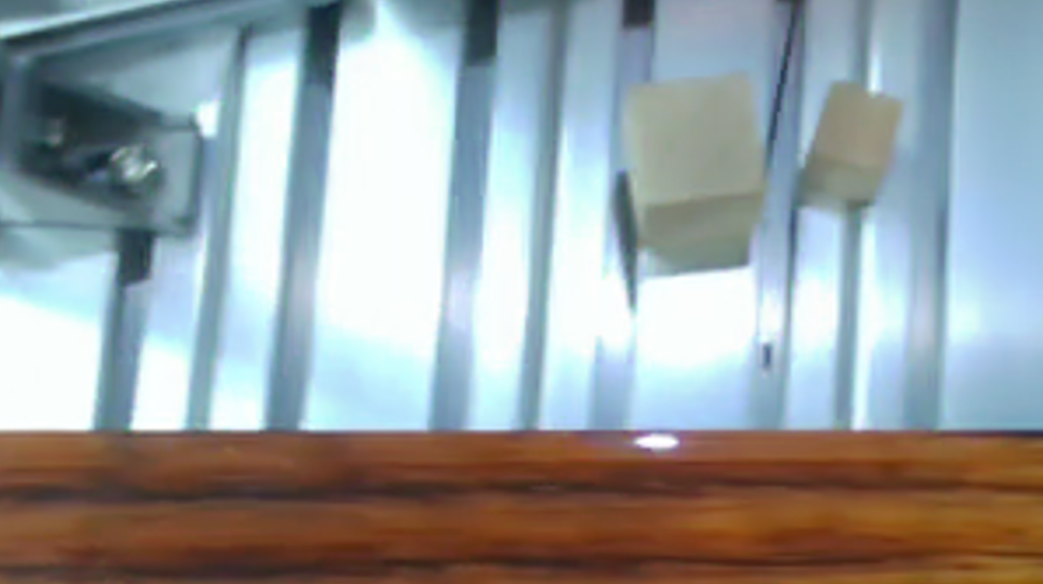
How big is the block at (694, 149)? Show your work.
Actual size ~ 4.6 cm
Edge pixels: (688, 83), (706, 268)
Size in the image = sqrt((706 - 688)**2 + (268 - 83)**2) = 186 px
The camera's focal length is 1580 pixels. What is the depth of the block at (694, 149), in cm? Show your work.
Depth = focal length * actual size / size in the image = 1580 * 4.6 / 186 = 39.1 cm
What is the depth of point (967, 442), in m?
0.40
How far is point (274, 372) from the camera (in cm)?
39.3
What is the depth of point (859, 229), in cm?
41.1
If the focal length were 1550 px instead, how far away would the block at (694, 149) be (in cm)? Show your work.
Depth = focal length * actual size / size in the image = 1550 * 4.6 / 186 = 38.3 cm
